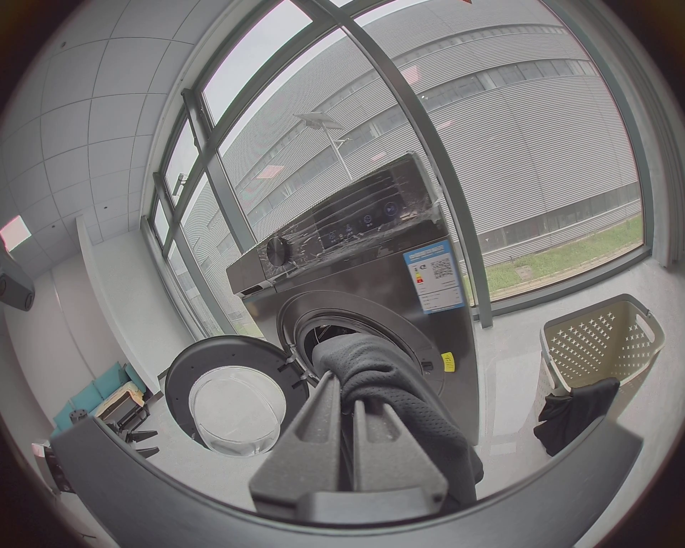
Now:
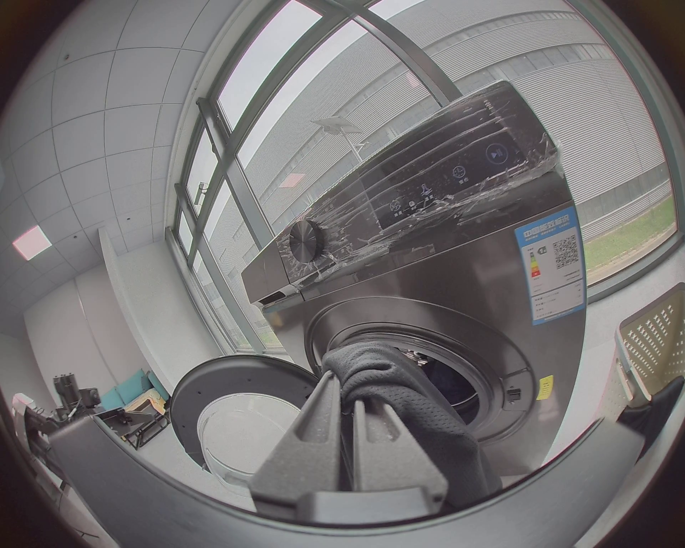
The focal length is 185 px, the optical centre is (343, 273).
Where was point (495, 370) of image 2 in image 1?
[409, 345]
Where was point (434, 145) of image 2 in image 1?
[356, 199]
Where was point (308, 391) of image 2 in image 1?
[280, 366]
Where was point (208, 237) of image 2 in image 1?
[183, 226]
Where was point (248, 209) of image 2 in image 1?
[227, 203]
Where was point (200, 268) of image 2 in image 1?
[174, 257]
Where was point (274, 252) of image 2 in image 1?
[255, 256]
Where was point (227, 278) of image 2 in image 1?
[202, 268]
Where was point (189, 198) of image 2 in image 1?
[167, 188]
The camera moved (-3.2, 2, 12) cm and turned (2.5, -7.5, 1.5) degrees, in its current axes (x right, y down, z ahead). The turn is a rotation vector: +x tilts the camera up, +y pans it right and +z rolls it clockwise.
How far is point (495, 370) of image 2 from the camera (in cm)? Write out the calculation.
Match in image 1: (409, 345)
Lens distortion: too large to triangulate
Estimated depth ≈ 18.9 cm
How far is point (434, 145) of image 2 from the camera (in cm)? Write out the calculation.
Match in image 1: (356, 199)
Lens distortion: too large to triangulate
Estimated depth ≈ 13.7 cm
